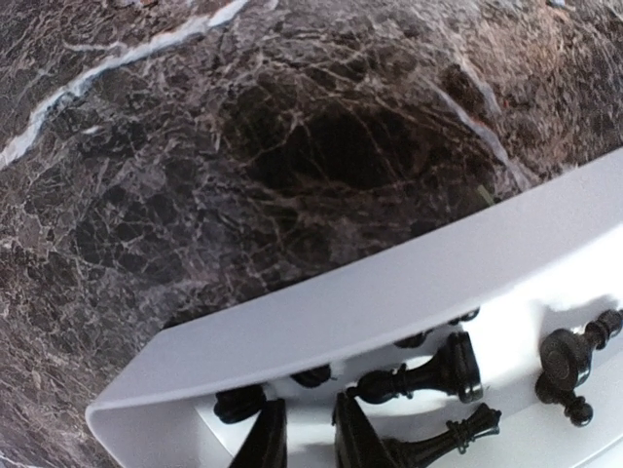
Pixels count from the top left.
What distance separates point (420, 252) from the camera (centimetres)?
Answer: 7.0 centimetres
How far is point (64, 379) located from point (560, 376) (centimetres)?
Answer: 18.2 centimetres
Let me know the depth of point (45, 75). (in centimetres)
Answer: 7.6 centimetres
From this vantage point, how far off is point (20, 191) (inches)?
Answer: 3.4 inches
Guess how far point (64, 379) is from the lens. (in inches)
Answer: 4.2 inches
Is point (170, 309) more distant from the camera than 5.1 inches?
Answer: no
